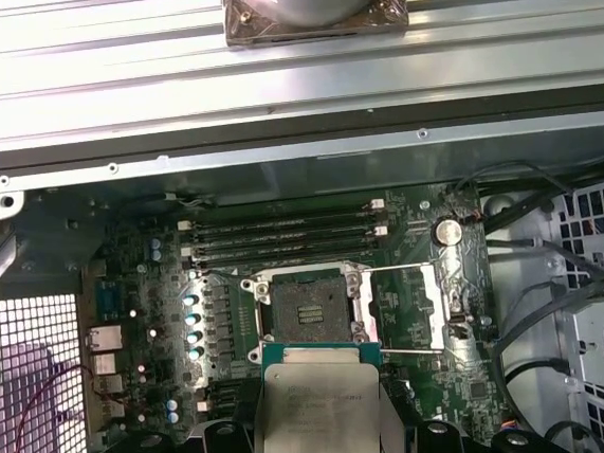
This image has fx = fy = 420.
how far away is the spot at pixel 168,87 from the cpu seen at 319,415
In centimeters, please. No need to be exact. About 31 centimeters.
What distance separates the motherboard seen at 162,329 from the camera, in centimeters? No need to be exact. I'd say 32 centimeters.
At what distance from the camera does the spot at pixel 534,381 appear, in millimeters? The depth is 331 millimeters.
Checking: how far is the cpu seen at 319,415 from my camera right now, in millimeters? The depth is 153 millimeters.
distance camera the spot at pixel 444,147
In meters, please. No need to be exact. 0.20 meters from the camera.
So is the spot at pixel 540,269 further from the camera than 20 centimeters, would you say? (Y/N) Y
